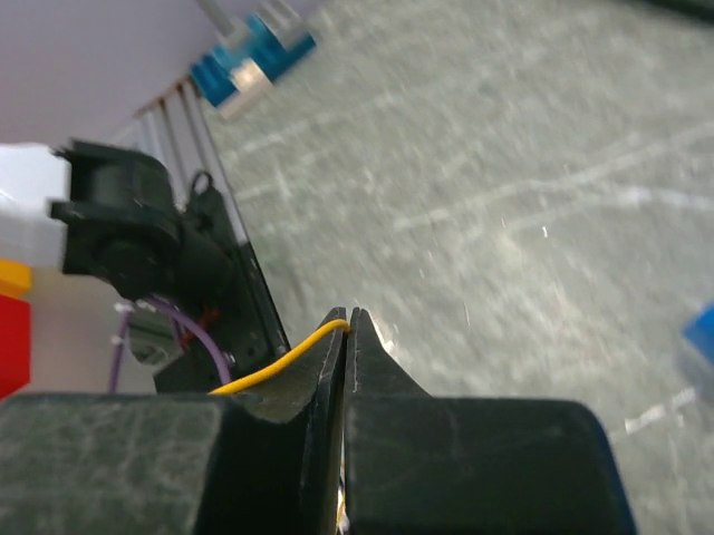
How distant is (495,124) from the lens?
34.6 cm

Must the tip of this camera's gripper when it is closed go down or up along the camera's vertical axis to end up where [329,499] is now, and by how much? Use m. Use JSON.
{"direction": "down", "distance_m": 0.020}

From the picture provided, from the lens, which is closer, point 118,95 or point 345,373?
point 345,373

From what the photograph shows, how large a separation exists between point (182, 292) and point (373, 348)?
0.917 feet

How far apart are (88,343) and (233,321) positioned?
184 mm

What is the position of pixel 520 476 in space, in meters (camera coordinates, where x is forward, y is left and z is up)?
(0.030, -0.011, -0.015)

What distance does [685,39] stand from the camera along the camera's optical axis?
31.0cm

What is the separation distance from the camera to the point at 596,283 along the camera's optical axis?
274 millimetres

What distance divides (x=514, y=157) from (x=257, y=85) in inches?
11.45

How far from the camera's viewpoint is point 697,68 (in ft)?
0.98

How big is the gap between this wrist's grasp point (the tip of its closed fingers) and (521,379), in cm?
16.6

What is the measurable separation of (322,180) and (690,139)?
275 mm

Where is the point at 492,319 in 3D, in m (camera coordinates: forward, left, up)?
(0.291, -0.084, -0.036)

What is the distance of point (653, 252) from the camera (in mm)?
267

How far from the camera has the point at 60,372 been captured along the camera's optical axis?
43.5 centimetres

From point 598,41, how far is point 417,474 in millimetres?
401

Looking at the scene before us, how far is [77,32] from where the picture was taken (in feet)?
1.51

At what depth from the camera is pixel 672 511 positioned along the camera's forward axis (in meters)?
0.22

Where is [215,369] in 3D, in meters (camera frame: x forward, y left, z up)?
(0.351, 0.120, -0.084)

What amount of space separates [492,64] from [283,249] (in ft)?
0.78

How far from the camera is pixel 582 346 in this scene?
26.3 centimetres

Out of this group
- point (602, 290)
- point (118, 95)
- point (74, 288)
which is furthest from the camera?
point (118, 95)

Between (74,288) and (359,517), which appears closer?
(359,517)

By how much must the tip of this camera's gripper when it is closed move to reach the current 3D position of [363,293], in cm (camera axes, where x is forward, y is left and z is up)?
(18.7, -0.4, -0.3)

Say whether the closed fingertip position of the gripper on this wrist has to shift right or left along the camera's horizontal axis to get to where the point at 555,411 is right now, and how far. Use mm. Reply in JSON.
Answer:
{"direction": "right", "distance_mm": 20}

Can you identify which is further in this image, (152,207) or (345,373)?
(152,207)

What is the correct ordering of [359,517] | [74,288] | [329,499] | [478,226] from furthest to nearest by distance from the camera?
[74,288], [478,226], [329,499], [359,517]
